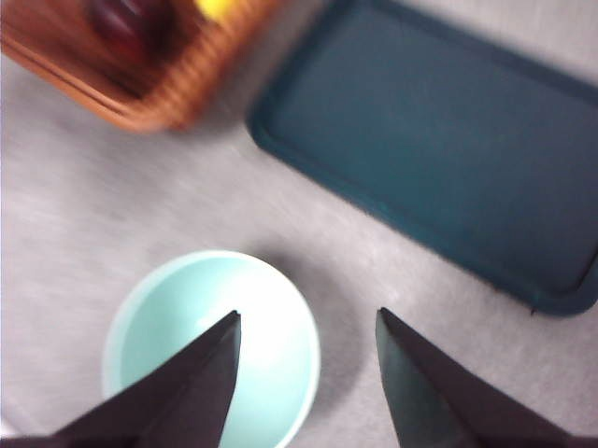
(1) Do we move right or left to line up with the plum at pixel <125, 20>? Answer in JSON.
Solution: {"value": "left"}
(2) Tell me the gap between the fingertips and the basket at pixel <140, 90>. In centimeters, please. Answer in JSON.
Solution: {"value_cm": 29.7}
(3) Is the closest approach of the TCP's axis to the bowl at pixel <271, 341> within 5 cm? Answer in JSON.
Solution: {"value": false}
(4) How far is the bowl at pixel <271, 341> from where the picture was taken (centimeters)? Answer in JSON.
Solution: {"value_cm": 28.2}
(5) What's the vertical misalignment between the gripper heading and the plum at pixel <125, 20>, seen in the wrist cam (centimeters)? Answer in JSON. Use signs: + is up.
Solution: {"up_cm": 9.9}
